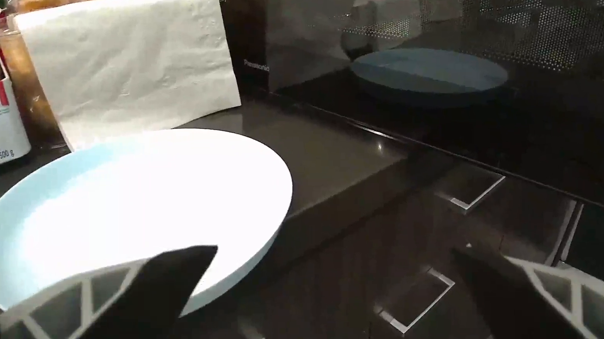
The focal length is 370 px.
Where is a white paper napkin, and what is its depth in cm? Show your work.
Position in the image: (135, 63)
Edge pixels: (41, 83), (227, 46)
Size in pixels = √((227 − 41)² + (83 − 46)²) = 190 px
True size ≈ 16.1 cm
Depth = focal length × true size ÷ size in pixels = 370 × 16.1 ÷ 190 = 31.4 cm
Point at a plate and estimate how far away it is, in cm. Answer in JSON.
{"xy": [128, 199], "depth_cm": 25.5}
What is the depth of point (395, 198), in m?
0.330
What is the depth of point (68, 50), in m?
0.260
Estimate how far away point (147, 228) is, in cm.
23.6
